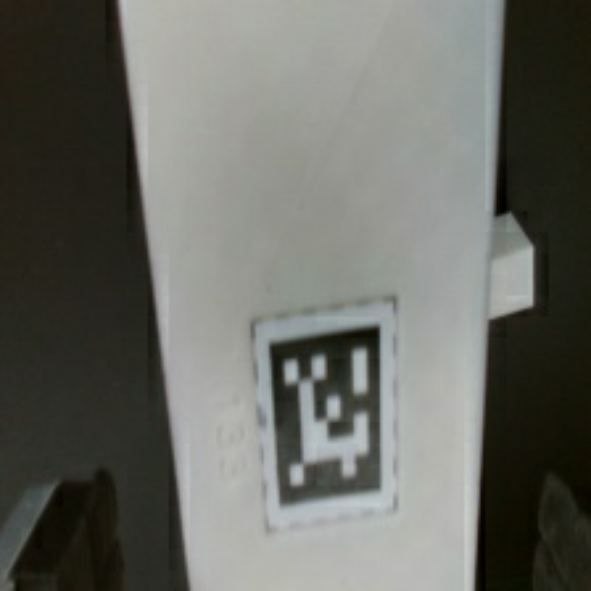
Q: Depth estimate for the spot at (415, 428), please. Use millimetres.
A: 77 millimetres
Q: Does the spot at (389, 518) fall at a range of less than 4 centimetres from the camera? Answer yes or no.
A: no
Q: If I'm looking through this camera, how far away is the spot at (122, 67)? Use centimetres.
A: 23.4 centimetres
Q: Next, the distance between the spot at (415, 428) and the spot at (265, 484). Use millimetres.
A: 29 millimetres
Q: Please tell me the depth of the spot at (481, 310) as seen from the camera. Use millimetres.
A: 73 millimetres
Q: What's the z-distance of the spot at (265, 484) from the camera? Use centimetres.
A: 7.8 centimetres
